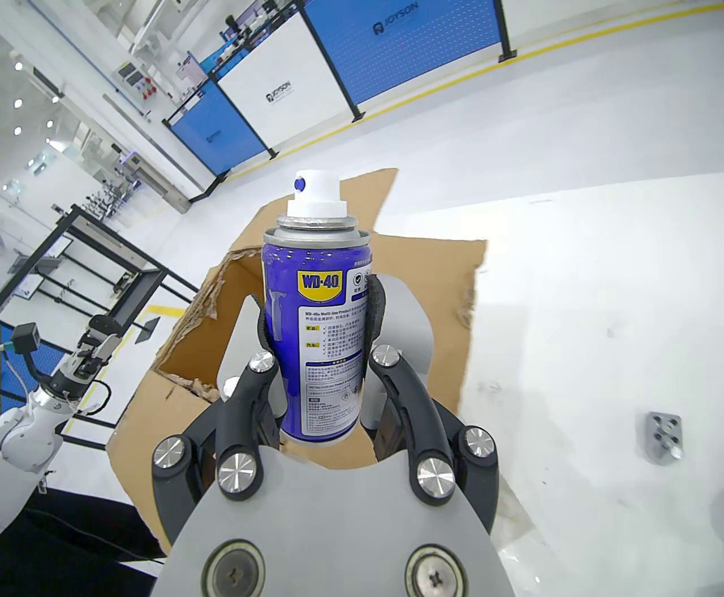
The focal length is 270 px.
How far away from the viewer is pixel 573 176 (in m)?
1.171

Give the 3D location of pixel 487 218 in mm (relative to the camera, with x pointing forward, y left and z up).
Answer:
(438, -226, 118)

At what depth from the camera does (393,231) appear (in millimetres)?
538

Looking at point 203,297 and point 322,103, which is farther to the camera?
point 322,103

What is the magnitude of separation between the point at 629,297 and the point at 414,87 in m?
2.947

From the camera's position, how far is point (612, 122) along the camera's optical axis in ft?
3.938

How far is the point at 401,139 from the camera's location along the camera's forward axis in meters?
2.155

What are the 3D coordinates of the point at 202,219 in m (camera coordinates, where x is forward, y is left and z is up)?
(3.699, 1.994, 0.964)

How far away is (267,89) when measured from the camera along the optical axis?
115.78 inches

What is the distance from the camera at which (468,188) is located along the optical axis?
1471 mm

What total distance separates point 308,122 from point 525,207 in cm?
337.8

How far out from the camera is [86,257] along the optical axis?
10.684 ft

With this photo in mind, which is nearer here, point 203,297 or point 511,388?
point 511,388

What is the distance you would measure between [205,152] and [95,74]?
60.96 inches

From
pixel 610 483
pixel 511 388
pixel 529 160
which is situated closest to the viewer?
pixel 610 483

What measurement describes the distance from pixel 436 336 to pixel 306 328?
0.162 meters

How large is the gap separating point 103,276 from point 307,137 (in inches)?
122.06

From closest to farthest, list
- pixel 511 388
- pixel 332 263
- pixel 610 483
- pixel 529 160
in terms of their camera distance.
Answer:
pixel 332 263 < pixel 610 483 < pixel 511 388 < pixel 529 160

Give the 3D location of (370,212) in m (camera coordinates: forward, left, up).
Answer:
(0.328, -0.025, 0.094)

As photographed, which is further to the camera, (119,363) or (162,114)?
(162,114)

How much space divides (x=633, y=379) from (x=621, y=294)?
0.317 ft

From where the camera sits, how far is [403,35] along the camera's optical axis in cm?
215.7

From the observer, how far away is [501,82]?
1.869 m
